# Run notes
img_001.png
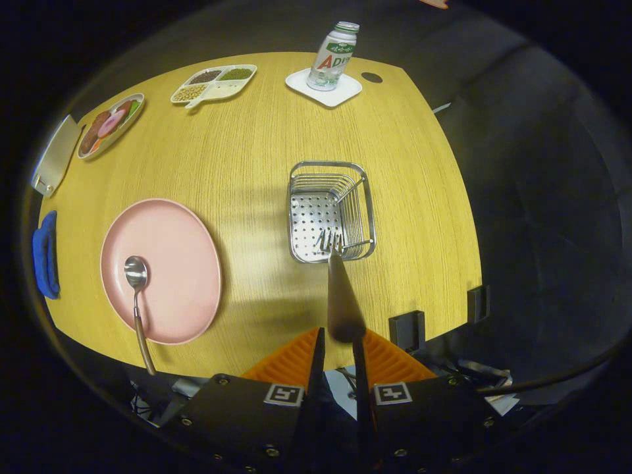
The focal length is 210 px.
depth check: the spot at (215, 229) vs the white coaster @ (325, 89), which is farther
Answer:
Of the spot at (215, 229) and the white coaster @ (325, 89), the more distant from the viewpoint is the white coaster @ (325, 89).
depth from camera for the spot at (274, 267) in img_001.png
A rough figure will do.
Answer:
The scene depth at the spot at (274, 267) in img_001.png is 27 cm.
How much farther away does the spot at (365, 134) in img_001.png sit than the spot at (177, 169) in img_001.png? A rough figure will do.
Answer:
Seen from the camera, the spot at (365, 134) in img_001.png lies further off than the spot at (177, 169) in img_001.png by about 8 cm.
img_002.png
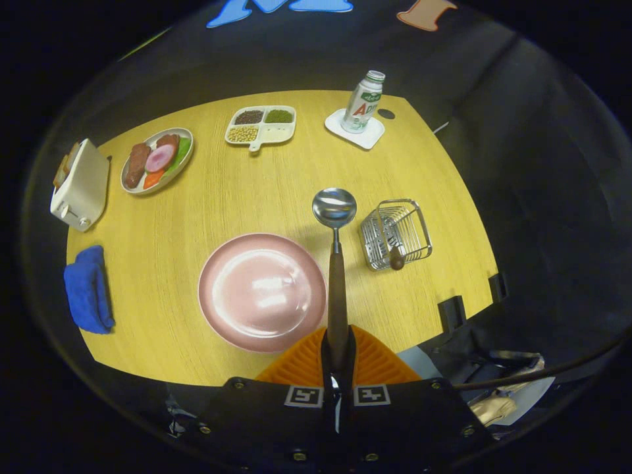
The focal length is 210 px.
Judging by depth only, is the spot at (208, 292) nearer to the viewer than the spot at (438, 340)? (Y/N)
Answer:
Y
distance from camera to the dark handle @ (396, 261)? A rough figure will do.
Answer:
In camera coordinates, the dark handle @ (396, 261) has a depth of 28 cm.
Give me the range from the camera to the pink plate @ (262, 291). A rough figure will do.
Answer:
The pink plate @ (262, 291) sits 33 cm from the camera.
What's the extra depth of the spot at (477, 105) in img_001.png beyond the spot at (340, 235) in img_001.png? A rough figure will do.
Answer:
Relative to the spot at (340, 235) in img_001.png, the spot at (477, 105) in img_001.png is further back by 12 cm.
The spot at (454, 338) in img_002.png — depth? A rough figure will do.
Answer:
The distance from the camera to the spot at (454, 338) in img_002.png is 114 cm.
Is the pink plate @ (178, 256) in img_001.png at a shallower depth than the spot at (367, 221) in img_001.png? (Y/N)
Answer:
Y
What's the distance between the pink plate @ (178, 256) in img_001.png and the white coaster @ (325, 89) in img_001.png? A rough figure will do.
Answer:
Between the pink plate @ (178, 256) in img_001.png and the white coaster @ (325, 89) in img_001.png, the distance is 44 cm.
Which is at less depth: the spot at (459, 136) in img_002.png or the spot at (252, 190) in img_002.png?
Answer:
Of the spot at (459, 136) in img_002.png and the spot at (252, 190) in img_002.png, the camera is closer to the spot at (252, 190) in img_002.png.
